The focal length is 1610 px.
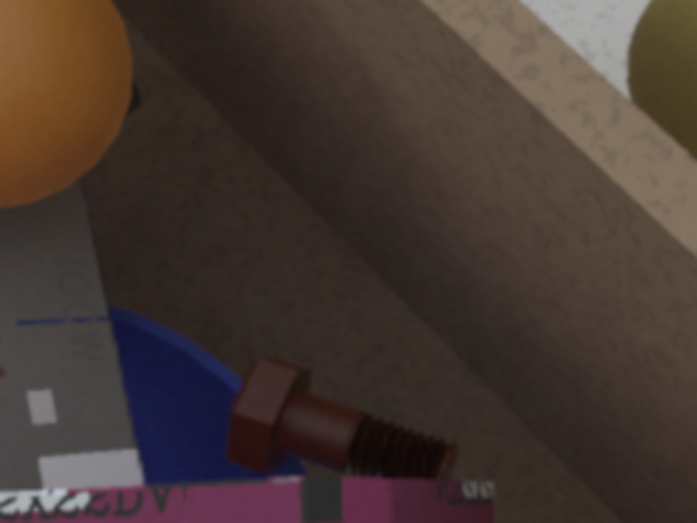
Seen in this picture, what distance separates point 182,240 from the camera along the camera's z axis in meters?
0.521

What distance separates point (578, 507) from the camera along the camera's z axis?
0.469 m

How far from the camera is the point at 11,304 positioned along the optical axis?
37.3 centimetres

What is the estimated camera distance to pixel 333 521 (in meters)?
0.268

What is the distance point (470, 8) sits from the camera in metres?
0.288

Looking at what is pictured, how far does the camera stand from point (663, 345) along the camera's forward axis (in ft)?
1.024

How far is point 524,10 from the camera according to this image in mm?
286

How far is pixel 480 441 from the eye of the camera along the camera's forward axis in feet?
1.578

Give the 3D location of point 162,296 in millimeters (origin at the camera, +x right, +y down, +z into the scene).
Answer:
(-58, 11, 514)

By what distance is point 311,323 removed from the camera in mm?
504
